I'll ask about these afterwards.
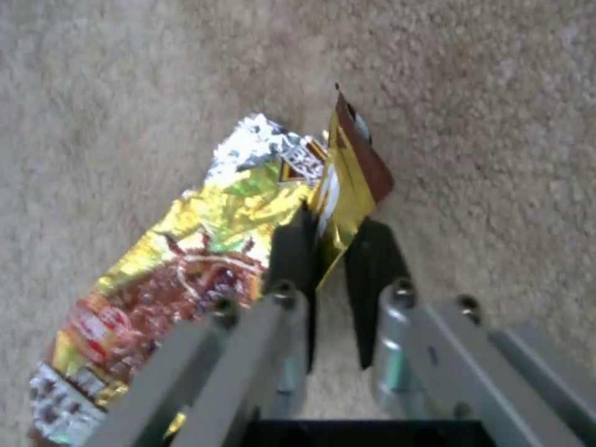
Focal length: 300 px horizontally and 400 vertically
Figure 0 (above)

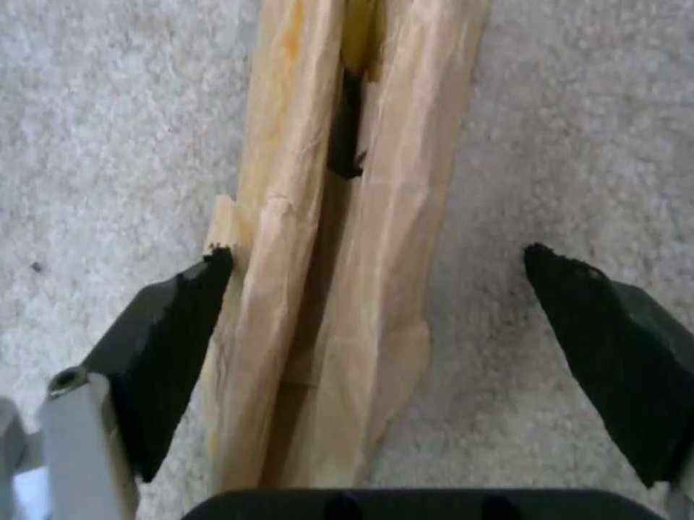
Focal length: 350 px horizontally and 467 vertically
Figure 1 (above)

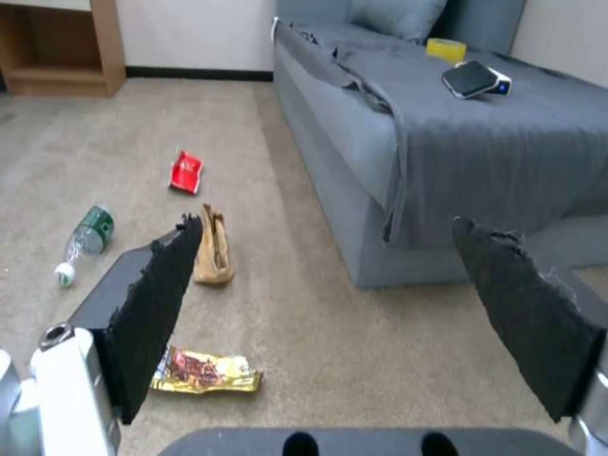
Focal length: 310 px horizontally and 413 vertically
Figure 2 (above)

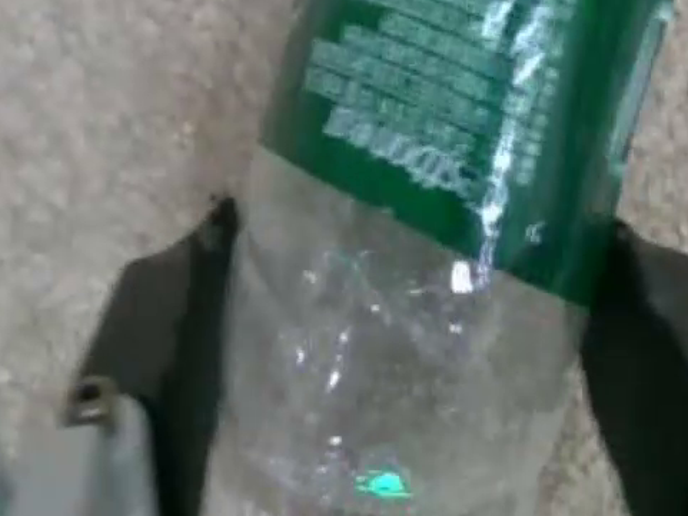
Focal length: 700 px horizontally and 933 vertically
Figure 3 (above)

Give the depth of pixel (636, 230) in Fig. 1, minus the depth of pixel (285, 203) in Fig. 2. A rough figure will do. -0.81 m
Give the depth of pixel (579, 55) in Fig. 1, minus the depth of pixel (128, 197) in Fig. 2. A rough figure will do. -0.75 m
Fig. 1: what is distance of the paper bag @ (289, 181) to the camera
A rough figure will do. Approx. 0.10 m
